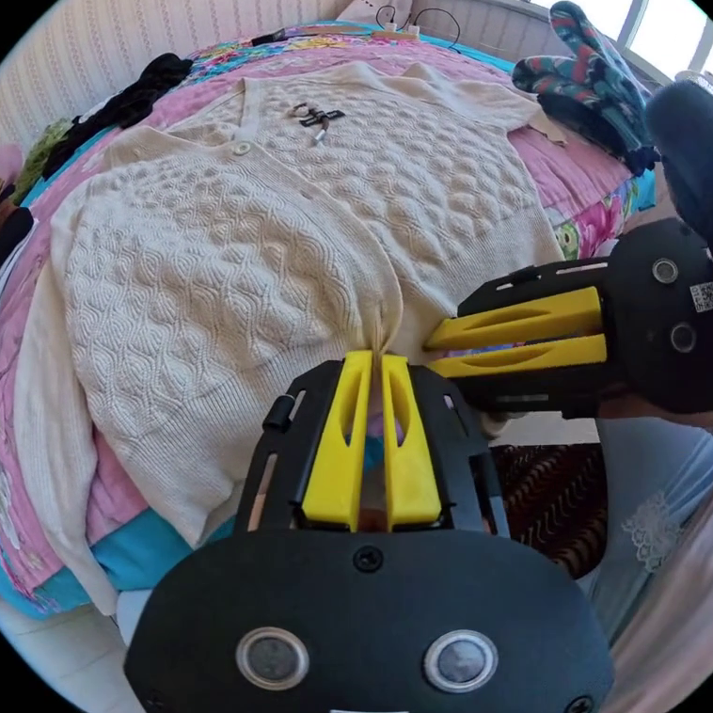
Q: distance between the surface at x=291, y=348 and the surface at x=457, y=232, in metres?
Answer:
0.182 metres or so.
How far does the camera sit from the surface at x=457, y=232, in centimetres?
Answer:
22.0 centimetres.
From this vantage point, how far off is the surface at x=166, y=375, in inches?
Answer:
Roughly 6.6 inches.
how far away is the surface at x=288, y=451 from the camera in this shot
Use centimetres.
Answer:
Close to 7.6 centimetres.
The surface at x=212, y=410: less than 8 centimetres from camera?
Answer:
no
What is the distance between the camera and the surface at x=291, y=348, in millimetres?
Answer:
Roughly 188 millimetres from the viewpoint.
